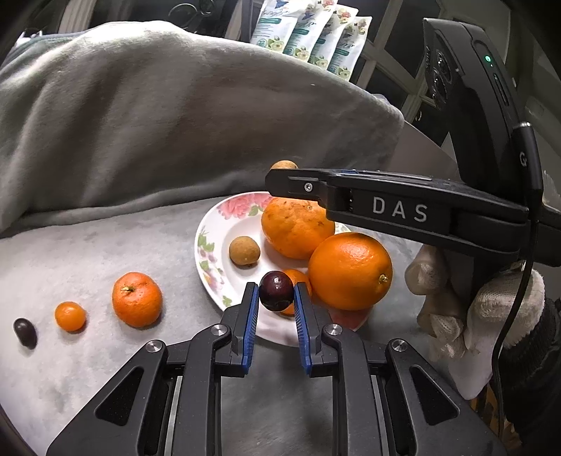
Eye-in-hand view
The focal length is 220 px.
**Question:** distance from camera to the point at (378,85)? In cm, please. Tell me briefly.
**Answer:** The depth of the point at (378,85) is 115.8 cm.

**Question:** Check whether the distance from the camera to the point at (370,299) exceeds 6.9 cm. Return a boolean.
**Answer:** True

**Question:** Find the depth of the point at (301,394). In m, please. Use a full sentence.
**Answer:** In camera coordinates, the point at (301,394) has a depth of 0.128 m.

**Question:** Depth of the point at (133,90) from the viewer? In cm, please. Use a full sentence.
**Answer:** The estimated depth of the point at (133,90) from the camera is 13.4 cm.

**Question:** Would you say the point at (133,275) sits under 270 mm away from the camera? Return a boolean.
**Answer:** True

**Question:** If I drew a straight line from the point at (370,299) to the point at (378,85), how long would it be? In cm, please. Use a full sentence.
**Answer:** The 3D distance between the point at (370,299) and the point at (378,85) comes to 164.8 cm.

